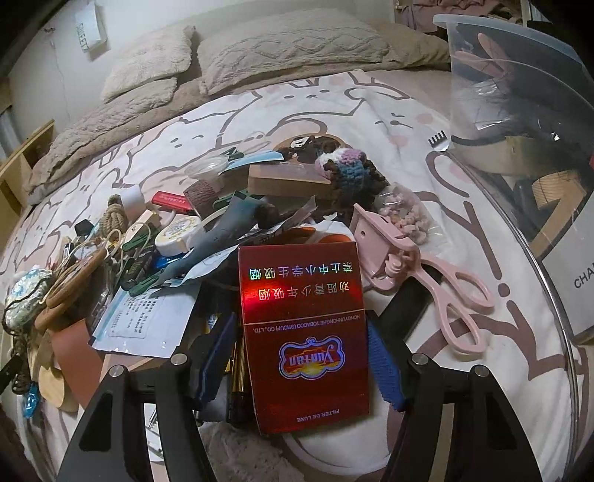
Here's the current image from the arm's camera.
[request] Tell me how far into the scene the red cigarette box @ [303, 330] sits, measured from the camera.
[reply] 9.5 centimeters
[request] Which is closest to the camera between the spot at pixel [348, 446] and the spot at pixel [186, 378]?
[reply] the spot at pixel [186, 378]
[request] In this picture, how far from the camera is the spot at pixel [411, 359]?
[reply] 7.0 centimeters
